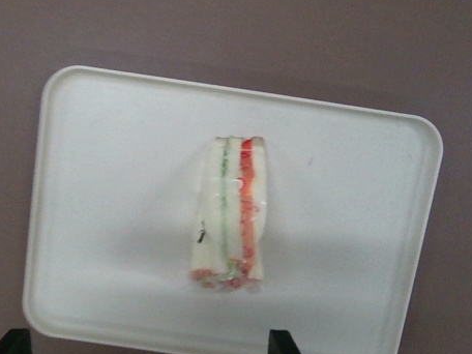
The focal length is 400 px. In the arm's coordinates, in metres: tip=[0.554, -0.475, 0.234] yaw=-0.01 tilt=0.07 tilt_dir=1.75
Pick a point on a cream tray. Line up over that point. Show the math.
Cream tray: pixel (117, 158)
Where the gripper would land: (172, 235)
Offset right in the picture: about -0.051 m
Offset up in the picture: about 0.075 m
Picture right, in the arm's axes = (cos(yaw), sin(yaw)) = (cos(-0.01), sin(-0.01)) = (1.000, -0.010)
Picture up, in the arm's axes = (-sin(yaw), cos(yaw)) = (0.010, 1.000)
Move = offset right * picture right + offset up * picture up = -0.051 * (1.000, -0.010) + 0.075 * (0.010, 1.000) = (-0.050, 0.076) m
Target = tip + move = (0.554, -0.475) + (-0.050, 0.076) = (0.504, -0.399) m
Distance to move = sqrt((-0.050)^2 + 0.076^2) = 0.091 m
Lined up already (within 0.02 m)? 0.091 >= 0.02, so no
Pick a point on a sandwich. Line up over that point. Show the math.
Sandwich: pixel (232, 212)
Where the gripper would land: (172, 235)
Offset right in the picture: about 0.059 m
Offset up in the picture: about 0.023 m
Picture right, in the arm's axes = (cos(yaw), sin(yaw)) = (cos(-0.01), sin(-0.01)) = (1.000, -0.010)
Picture up, in the arm's axes = (-sin(yaw), cos(yaw)) = (0.010, 1.000)
Move = offset right * picture right + offset up * picture up = 0.059 * (1.000, -0.010) + 0.023 * (0.010, 1.000) = (0.059, 0.022) m
Target = tip + move = (0.554, -0.475) + (0.059, 0.022) = (0.613, -0.453) m
Distance to move = sqrt(0.059^2 + 0.022^2) = 0.063 m
Lined up already (within 0.02 m)? 0.063 >= 0.02, so no
